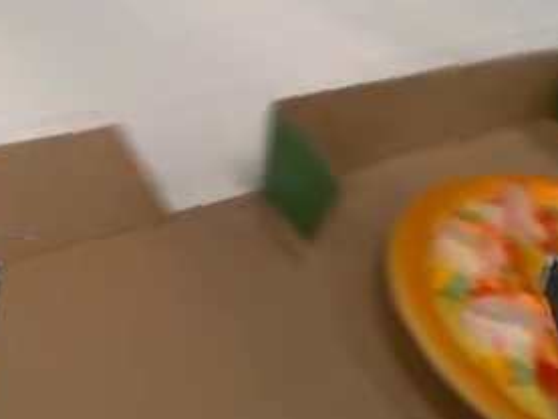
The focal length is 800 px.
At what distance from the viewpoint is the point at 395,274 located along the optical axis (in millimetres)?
304

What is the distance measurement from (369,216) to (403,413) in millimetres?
109

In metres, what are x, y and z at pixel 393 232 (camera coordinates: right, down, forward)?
(0.045, 0.010, 0.325)

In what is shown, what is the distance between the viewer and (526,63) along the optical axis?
17.39 inches

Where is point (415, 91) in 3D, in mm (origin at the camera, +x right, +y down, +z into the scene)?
(67, -58, 402)

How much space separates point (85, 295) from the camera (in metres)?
0.287

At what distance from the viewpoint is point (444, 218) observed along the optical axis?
0.338 metres

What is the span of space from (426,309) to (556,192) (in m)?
0.116

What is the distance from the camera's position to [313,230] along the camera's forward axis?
13.29 inches

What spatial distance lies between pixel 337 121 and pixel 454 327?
0.124 meters

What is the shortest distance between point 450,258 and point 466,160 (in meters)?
0.121

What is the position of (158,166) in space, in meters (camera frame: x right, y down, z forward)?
(-0.055, -0.019, 0.356)

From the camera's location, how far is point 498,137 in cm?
45.3

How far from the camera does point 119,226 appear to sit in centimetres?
31.7

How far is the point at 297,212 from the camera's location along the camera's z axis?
34.1cm

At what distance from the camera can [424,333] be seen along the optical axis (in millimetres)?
281
